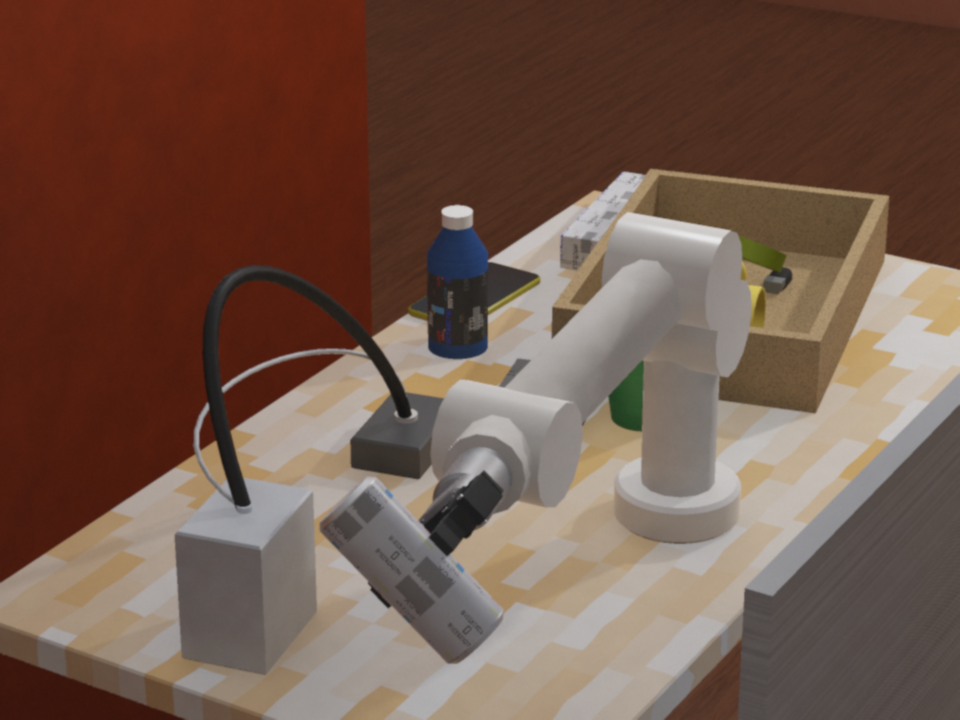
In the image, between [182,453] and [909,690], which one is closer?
[909,690]

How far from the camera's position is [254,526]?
6.574ft

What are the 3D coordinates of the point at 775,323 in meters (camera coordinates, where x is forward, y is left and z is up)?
(2.612, -0.299, 0.037)

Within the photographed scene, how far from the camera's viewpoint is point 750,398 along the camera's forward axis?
2450mm

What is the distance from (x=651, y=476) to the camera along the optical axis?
2218mm

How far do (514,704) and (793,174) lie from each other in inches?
129.67

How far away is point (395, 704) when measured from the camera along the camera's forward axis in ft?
6.521

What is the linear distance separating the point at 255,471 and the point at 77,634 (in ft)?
0.998

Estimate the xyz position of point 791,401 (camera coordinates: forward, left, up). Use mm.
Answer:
(2438, -294, -39)

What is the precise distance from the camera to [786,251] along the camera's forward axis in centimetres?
277.8

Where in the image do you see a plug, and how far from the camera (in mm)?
[777, 281], 2668 mm

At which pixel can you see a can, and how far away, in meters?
(411, 571), 1.736 meters

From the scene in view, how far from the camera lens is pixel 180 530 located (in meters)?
1.998

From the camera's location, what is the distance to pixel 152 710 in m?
2.976

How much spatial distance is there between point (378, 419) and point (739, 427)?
339 millimetres

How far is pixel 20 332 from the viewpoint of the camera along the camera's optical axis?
102.81 inches

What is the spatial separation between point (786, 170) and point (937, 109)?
19.89 inches

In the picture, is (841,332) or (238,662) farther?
(841,332)

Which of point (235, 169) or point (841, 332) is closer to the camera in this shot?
point (841, 332)
